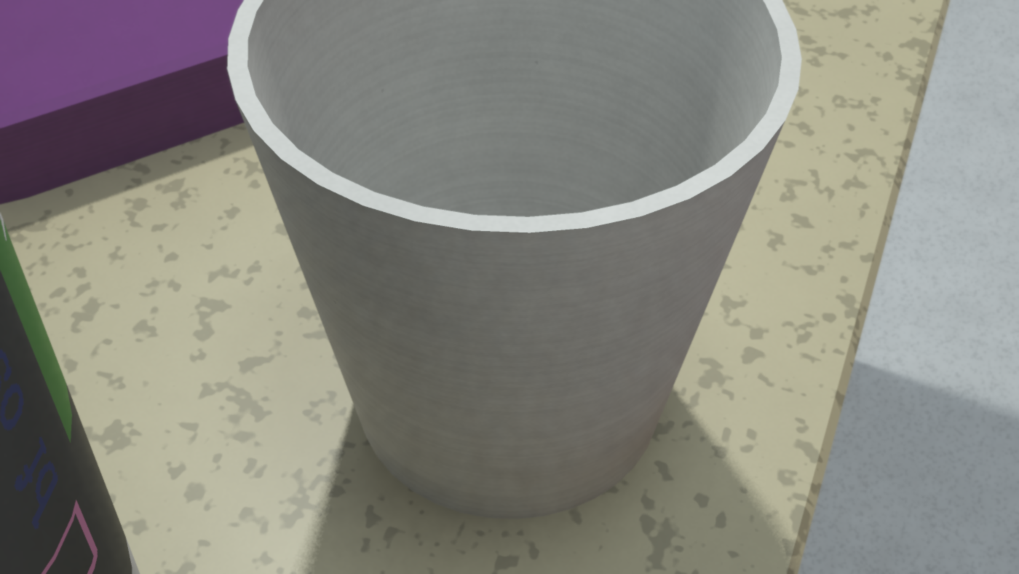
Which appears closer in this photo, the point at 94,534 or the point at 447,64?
the point at 94,534

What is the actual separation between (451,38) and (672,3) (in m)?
0.043

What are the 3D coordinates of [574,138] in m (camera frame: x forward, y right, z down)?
(0.256, 0.013, -0.030)

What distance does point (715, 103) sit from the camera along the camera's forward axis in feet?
0.737

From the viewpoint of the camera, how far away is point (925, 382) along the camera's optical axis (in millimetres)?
1320

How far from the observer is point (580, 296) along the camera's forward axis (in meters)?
0.183

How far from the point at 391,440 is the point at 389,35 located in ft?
0.246

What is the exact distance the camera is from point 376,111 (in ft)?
0.795

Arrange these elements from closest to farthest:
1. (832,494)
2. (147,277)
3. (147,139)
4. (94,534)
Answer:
(94,534) < (147,277) < (147,139) < (832,494)

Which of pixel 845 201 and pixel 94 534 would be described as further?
pixel 845 201

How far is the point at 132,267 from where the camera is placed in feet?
0.945

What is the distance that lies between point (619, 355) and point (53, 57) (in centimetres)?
20.5

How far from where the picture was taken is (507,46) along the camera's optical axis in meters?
0.246

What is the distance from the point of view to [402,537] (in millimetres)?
241

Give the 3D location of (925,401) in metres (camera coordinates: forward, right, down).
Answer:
(1.302, 0.425, 0.117)

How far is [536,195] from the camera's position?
267 mm

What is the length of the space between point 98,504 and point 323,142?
0.344ft

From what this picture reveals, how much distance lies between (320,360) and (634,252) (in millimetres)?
110

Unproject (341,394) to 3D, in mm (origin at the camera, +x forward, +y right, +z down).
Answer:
(264, -35, 22)

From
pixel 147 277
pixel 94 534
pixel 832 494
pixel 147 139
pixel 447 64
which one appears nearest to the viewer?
pixel 94 534

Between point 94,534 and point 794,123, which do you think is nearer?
point 94,534

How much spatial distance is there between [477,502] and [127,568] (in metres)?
0.096

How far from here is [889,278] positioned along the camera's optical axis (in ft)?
4.662
